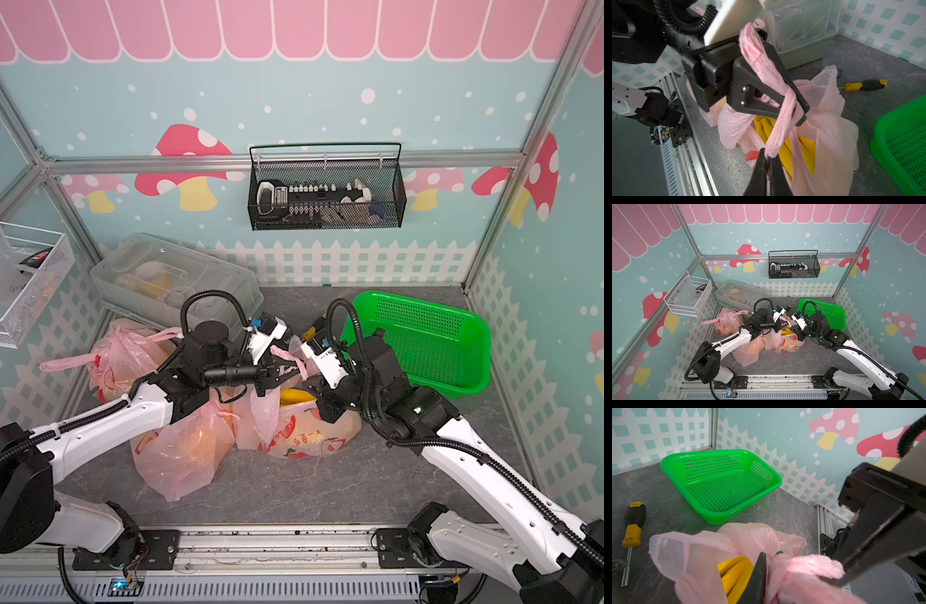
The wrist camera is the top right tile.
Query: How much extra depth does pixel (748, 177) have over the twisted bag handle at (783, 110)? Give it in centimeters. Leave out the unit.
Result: 21.4
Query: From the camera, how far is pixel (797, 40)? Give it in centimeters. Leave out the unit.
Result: 34.8
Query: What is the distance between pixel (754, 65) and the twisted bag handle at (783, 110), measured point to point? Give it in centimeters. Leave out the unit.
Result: 4.5
